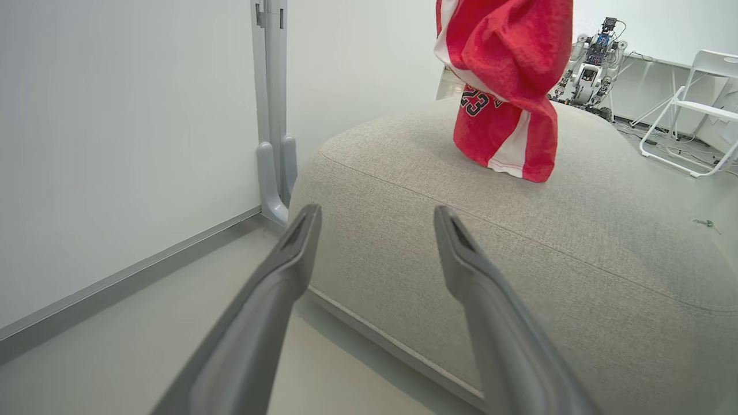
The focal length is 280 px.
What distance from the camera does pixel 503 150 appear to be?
0.35m

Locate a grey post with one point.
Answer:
(271, 115)

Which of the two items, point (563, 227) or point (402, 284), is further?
point (402, 284)

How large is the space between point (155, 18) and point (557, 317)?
622 millimetres

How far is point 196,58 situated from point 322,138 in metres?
0.39

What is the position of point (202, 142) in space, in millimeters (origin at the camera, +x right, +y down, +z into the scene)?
(-308, -102, 514)

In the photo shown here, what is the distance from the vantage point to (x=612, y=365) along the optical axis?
25.4 centimetres

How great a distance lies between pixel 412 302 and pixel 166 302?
0.47 meters

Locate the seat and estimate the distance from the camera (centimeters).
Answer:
(519, 242), 28.6 centimeters

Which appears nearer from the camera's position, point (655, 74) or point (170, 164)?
point (170, 164)

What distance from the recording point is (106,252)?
440 millimetres

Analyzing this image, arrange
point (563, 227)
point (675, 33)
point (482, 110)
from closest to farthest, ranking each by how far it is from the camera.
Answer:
point (563, 227), point (482, 110), point (675, 33)

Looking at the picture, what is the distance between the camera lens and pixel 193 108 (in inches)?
18.77

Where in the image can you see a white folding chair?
(703,104)

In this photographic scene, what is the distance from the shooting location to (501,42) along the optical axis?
27.1 centimetres

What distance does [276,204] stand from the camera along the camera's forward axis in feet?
2.28

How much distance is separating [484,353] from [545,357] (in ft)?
0.05

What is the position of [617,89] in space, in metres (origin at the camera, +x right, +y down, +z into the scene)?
(2.718, -1.198, 3.000)

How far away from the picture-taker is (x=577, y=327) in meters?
0.26

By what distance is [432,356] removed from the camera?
14.43 inches
